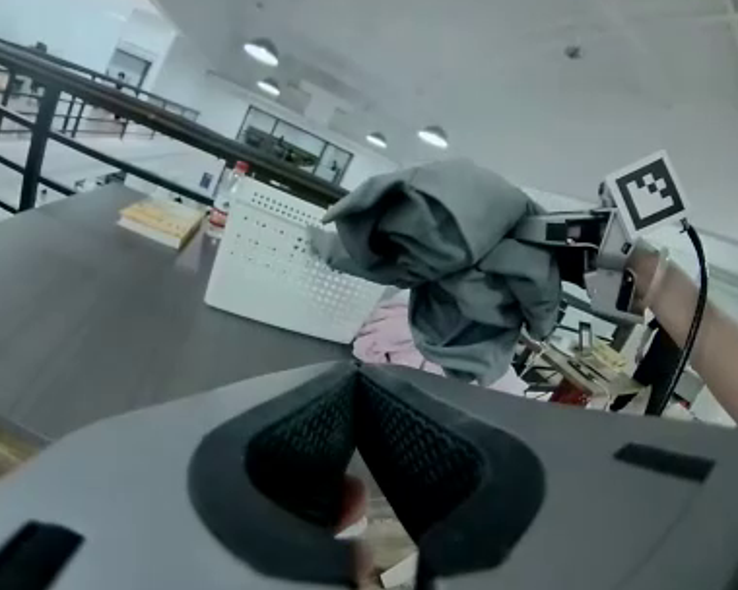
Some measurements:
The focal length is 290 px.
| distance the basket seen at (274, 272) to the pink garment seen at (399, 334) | 10.4 inches |
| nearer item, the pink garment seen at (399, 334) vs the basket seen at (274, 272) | the basket |
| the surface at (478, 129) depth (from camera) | 185.0 inches |
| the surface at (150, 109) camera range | 27.0 inches |
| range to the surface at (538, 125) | 145.2 inches |
